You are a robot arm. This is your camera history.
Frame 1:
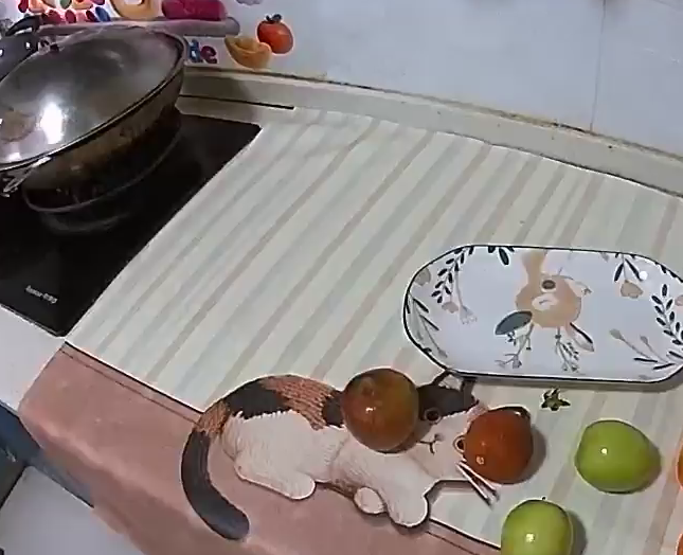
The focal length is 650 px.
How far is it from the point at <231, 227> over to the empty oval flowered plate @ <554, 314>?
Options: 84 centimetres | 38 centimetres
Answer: 38 centimetres
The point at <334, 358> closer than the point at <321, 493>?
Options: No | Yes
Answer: No
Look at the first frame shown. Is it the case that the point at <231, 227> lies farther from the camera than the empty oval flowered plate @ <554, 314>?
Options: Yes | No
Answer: Yes
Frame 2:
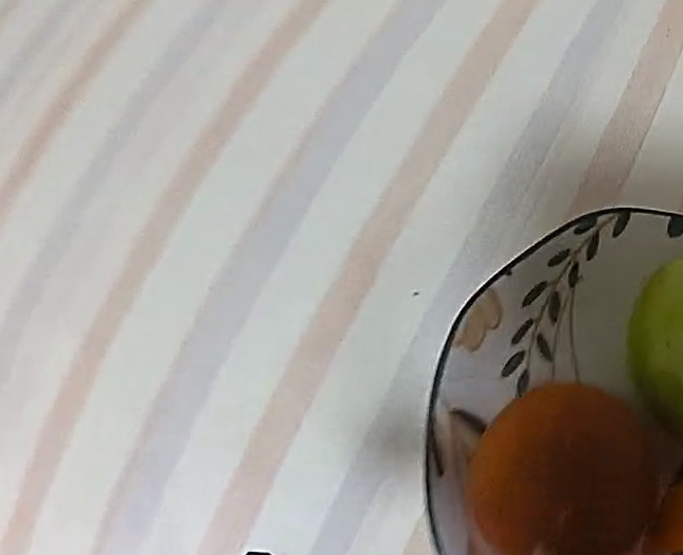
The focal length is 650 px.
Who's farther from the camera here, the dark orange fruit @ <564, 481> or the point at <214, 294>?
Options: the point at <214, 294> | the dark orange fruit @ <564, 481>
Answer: the point at <214, 294>
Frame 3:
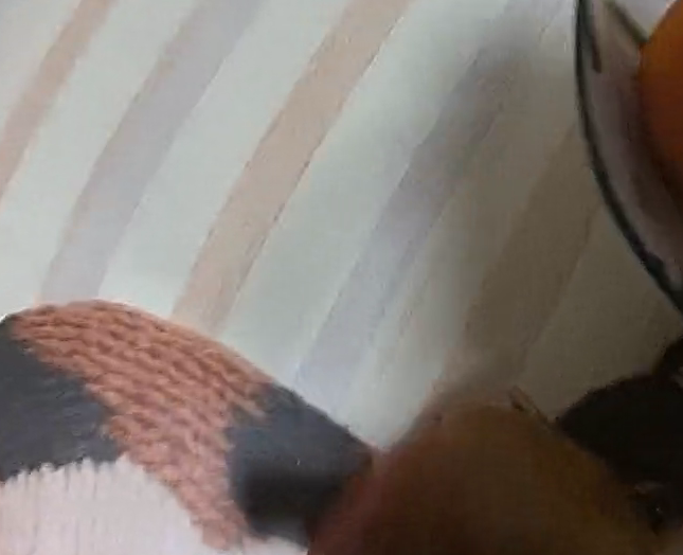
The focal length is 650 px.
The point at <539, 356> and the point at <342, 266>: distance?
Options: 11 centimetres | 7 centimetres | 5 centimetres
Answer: 5 centimetres
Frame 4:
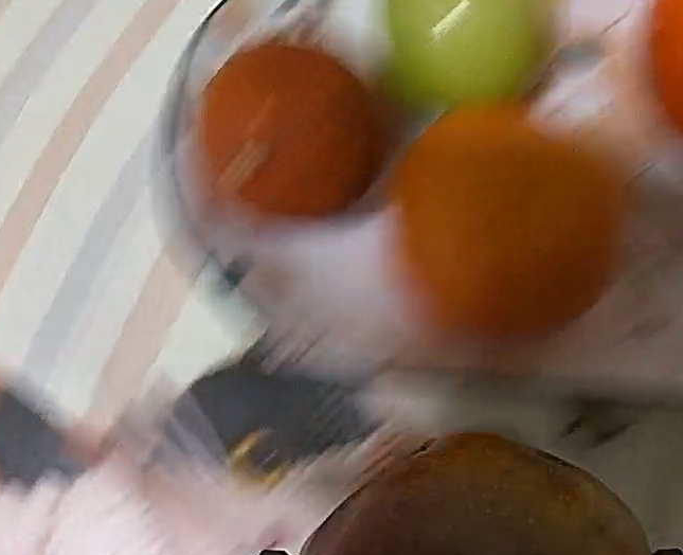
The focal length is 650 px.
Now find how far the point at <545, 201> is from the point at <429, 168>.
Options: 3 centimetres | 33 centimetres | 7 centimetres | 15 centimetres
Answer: 3 centimetres
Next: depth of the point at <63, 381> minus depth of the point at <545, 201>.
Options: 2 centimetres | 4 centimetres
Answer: 4 centimetres
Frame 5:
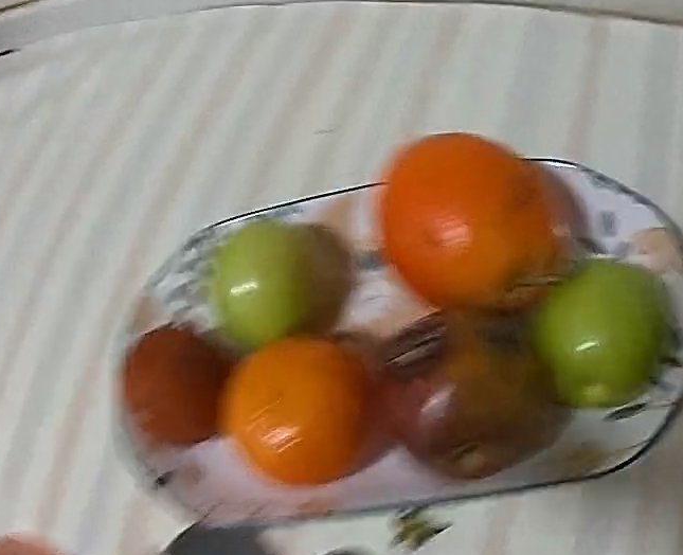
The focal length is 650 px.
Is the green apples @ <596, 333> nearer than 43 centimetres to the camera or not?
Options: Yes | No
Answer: Yes
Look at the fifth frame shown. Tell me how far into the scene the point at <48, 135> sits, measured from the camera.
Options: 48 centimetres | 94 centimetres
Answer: 48 centimetres
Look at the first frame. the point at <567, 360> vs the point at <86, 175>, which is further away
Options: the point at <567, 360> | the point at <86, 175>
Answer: the point at <86, 175>
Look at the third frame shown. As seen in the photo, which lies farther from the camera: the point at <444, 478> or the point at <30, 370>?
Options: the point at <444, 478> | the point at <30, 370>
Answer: the point at <30, 370>
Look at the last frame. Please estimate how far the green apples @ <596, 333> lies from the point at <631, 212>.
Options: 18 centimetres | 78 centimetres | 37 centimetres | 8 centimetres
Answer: 8 centimetres
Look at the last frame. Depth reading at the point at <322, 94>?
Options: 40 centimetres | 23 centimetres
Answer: 40 centimetres
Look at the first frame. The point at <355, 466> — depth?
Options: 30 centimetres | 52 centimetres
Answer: 52 centimetres
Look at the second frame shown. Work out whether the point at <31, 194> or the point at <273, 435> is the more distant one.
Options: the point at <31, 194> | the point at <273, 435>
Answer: the point at <31, 194>
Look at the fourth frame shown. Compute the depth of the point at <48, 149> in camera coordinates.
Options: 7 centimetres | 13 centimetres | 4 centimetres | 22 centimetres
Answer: 22 centimetres
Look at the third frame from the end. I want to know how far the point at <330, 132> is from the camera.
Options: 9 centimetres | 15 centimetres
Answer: 15 centimetres
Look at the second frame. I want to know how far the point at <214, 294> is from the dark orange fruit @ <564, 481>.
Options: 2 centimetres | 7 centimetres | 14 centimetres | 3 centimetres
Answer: 14 centimetres
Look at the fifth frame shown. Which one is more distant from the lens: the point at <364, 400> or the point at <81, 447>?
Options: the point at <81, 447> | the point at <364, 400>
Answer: the point at <81, 447>
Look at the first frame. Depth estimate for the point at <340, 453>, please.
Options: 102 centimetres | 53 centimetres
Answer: 53 centimetres
